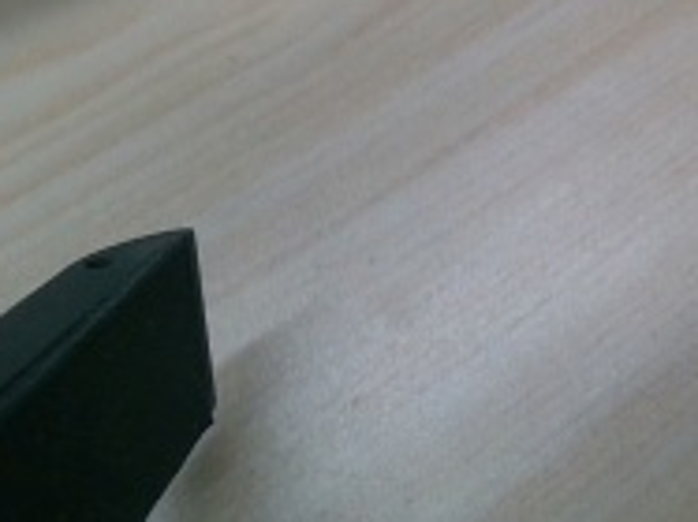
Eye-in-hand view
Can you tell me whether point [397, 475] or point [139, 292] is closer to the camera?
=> Point [139, 292]
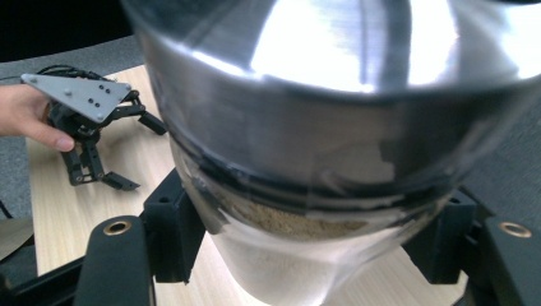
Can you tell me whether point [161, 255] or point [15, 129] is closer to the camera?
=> Point [161, 255]
